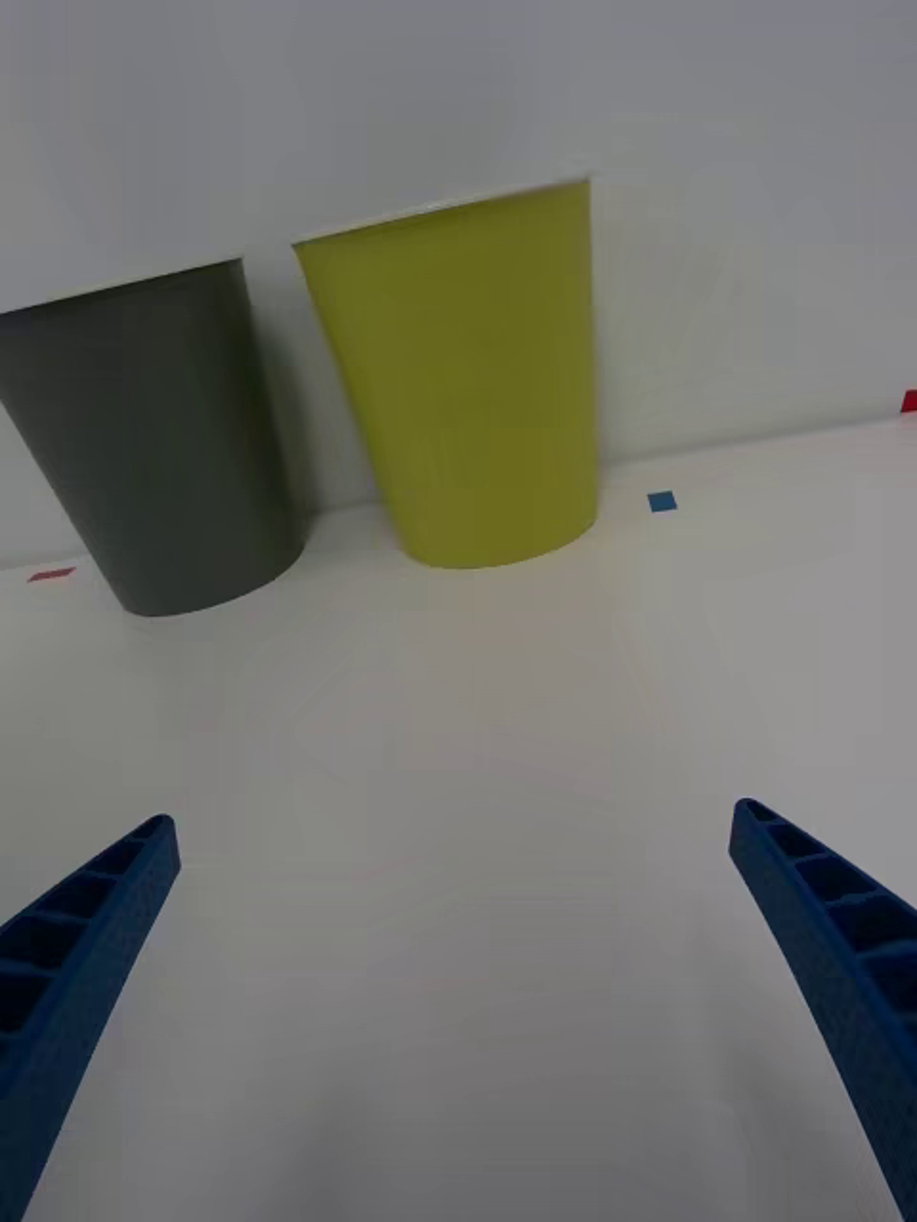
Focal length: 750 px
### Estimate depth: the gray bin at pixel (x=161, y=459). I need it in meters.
0.509 m.

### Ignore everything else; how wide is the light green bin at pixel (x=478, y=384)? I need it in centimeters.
16.6 cm.

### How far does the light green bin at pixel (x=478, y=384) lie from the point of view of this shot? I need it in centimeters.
45.9 cm.

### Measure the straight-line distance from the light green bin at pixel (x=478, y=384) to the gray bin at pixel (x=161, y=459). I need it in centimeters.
22.3 cm.

